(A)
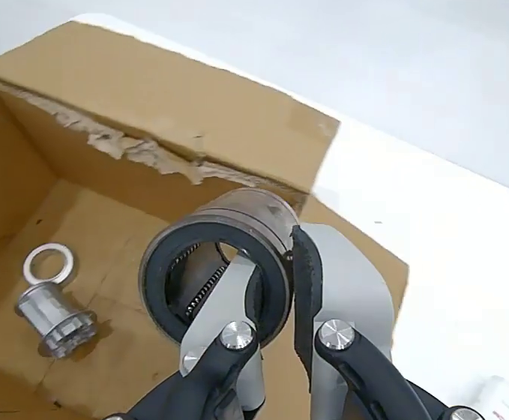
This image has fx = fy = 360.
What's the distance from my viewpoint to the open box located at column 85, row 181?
~448 millimetres

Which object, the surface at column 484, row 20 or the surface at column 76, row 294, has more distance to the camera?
The surface at column 484, row 20

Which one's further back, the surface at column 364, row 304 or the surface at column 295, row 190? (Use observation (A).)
The surface at column 295, row 190

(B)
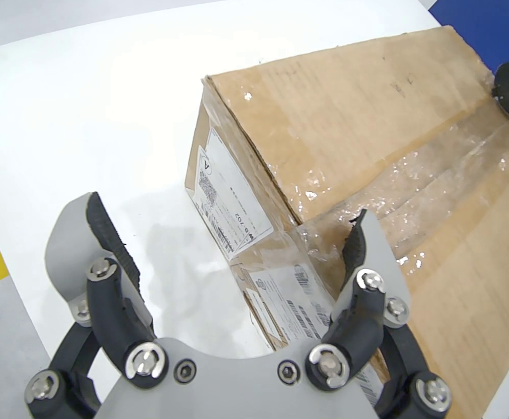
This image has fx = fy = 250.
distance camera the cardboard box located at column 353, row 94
~165 millimetres

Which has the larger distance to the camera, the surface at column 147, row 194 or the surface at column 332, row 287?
The surface at column 147, row 194

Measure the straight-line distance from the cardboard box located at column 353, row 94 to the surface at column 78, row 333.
~194 millimetres

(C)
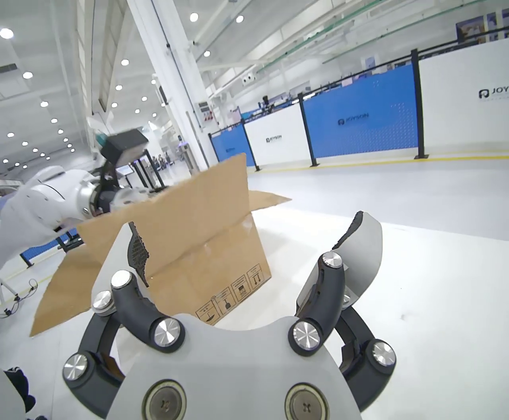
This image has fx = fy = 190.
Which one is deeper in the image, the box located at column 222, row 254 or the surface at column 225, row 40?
The surface at column 225, row 40

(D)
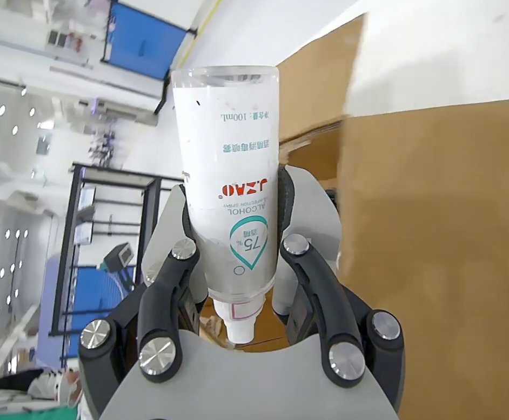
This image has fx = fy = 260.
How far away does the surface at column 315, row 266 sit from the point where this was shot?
~82 millimetres

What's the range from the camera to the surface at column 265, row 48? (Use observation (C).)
~4668 millimetres

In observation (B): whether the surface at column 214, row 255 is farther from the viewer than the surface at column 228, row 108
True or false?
True

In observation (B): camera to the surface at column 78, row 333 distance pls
~76 millimetres

